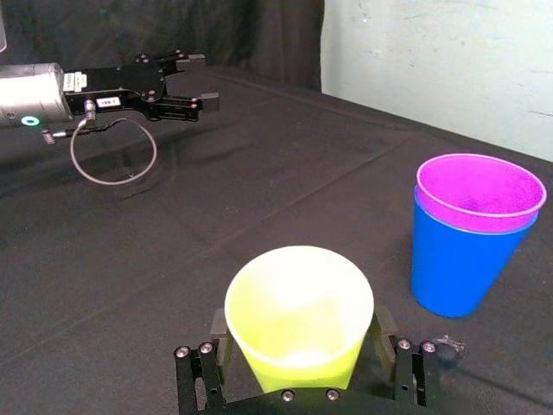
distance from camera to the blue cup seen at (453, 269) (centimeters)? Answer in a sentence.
Along the camera's viewing axis, the blue cup seen at (453, 269) is 19.3 cm out.
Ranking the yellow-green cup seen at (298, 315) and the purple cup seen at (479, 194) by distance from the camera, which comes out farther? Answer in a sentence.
Comparing the yellow-green cup seen at (298, 315) with the purple cup seen at (479, 194), the object at greater depth is the purple cup.
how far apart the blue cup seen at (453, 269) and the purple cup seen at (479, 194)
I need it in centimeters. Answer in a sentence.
The blue cup seen at (453, 269) and the purple cup seen at (479, 194) sit about 5.7 cm from each other.
